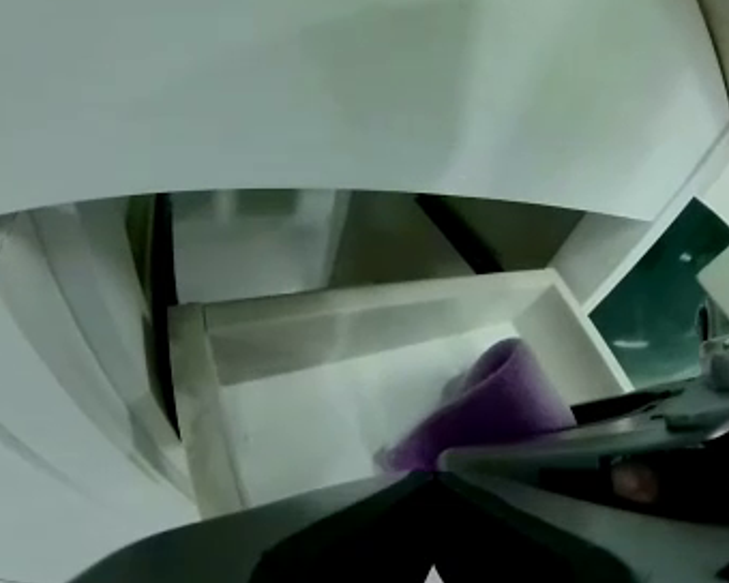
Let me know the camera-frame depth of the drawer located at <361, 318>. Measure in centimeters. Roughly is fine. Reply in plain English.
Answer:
The z-distance from the camera to the drawer located at <361, 318> is 16 centimeters.
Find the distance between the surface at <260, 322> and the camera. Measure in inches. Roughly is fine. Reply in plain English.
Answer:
The distance between the lens and the surface at <260, 322> is 5 inches.
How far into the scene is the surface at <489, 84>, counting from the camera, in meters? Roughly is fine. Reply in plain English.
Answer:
From the lens, the surface at <489, 84> is about 0.06 meters away.
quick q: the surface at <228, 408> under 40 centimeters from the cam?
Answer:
Yes.
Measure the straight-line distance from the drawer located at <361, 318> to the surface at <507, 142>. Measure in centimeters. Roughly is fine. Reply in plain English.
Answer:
Going straight from the drawer located at <361, 318> to the surface at <507, 142> covers 11 centimeters.
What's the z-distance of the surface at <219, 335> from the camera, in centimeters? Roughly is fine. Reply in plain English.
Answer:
Along the camera's viewing axis, the surface at <219, 335> is 13 centimeters out.
